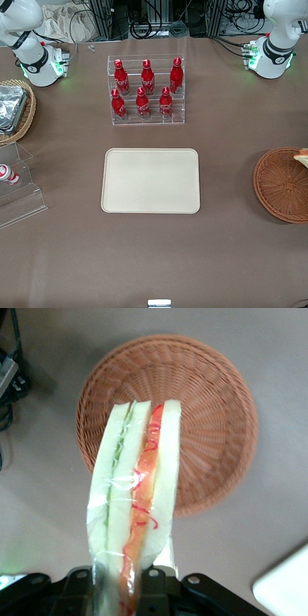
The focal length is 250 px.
> nearer the camera? pixel (236, 606) or the basket located at (210, 423)
Pretty sure it's pixel (236, 606).
> Answer this for the image: pixel (171, 419) closer to the camera than pixel (306, 562)?
yes
> Depth of pixel (283, 478) from the viewer?
Roughly 17.0 in.
